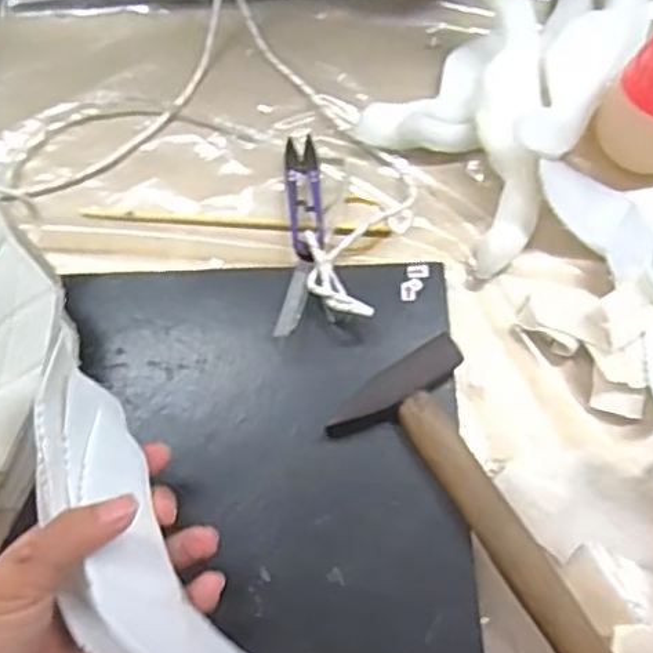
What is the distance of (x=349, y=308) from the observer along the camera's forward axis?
1.384 ft

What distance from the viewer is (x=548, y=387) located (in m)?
0.45

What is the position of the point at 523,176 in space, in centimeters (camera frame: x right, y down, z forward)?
(11.9, -9.0, 47.2)

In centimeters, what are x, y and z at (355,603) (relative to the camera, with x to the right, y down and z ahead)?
(1.5, 14.0, 39.2)

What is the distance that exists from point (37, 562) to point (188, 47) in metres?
0.36

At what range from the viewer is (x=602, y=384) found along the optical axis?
1.456ft

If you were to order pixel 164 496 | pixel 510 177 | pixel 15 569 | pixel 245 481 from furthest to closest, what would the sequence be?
pixel 510 177, pixel 245 481, pixel 164 496, pixel 15 569

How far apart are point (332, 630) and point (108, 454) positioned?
14.3cm

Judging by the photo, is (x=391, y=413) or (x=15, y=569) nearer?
(x=15, y=569)

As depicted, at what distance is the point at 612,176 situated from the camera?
510mm

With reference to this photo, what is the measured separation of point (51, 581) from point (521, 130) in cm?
33.4

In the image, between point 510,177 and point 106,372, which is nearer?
point 106,372

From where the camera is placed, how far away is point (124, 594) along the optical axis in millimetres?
308

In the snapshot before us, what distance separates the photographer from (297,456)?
0.41 meters

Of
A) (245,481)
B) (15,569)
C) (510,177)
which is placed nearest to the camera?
(15,569)

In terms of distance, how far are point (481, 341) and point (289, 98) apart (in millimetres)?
206

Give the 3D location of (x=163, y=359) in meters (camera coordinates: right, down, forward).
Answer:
(-0.090, 0.018, 0.433)

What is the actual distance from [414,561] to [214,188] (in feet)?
0.84

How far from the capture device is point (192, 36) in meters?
0.54

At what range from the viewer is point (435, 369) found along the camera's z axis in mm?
418

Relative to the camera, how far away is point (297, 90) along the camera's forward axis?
522 mm

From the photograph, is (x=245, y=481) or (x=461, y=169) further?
(x=461, y=169)

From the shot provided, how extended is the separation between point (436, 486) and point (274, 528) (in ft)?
0.28
